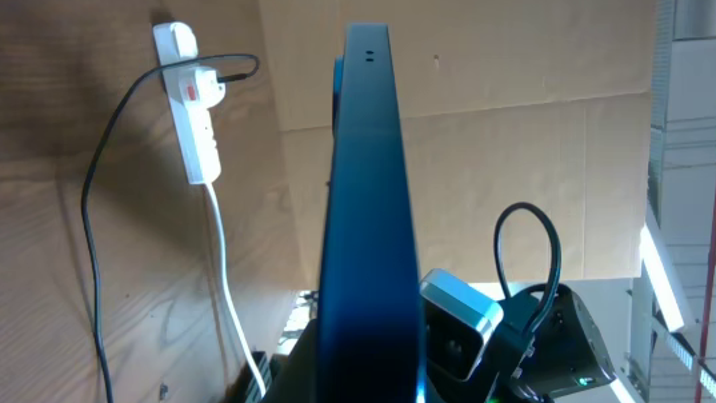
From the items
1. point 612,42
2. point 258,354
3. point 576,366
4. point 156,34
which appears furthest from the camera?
point 612,42

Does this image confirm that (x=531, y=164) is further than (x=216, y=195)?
Yes

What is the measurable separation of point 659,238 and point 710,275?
473 mm

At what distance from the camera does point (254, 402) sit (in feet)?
2.230

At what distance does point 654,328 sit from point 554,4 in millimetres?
3311

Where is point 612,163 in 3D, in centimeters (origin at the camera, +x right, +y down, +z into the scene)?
(52.0, -7.8, 88.0)

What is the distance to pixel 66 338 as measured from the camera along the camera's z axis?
0.363 metres

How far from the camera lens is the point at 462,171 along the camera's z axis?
3.083 ft

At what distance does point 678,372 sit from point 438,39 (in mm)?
3642

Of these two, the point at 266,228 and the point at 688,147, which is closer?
the point at 266,228

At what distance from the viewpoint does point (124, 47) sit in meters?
0.466

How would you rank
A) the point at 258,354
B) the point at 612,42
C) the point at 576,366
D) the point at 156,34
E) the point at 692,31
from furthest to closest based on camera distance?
the point at 692,31 → the point at 612,42 → the point at 258,354 → the point at 156,34 → the point at 576,366

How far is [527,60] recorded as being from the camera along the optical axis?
2.782ft

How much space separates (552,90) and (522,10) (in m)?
0.167

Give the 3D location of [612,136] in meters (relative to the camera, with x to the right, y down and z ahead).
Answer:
(0.512, -0.130, 0.865)

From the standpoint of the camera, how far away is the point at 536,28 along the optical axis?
32.56 inches

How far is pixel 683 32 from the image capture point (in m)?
2.604

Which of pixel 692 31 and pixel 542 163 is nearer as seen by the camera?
pixel 542 163

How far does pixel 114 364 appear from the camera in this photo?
0.417m

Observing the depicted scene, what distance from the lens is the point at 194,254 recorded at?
58.0cm

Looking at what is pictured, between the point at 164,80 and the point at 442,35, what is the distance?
55.6 cm

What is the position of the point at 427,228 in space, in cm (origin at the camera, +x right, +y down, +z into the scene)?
(15.8, 6.1, 99.2)

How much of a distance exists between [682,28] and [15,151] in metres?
3.356
